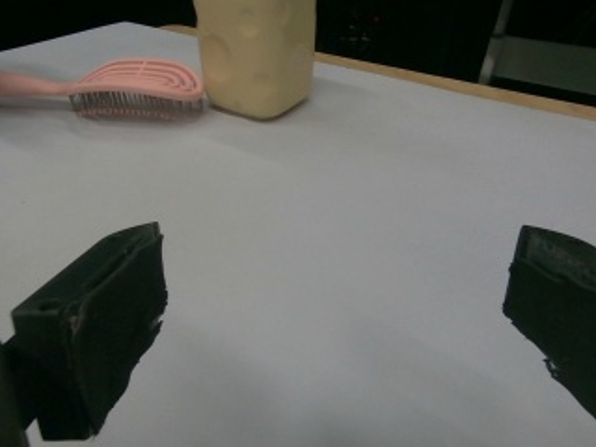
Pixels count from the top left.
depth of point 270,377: 17 cm
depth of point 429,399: 16 cm
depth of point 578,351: 7 cm
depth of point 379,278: 21 cm
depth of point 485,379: 17 cm
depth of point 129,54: 51 cm
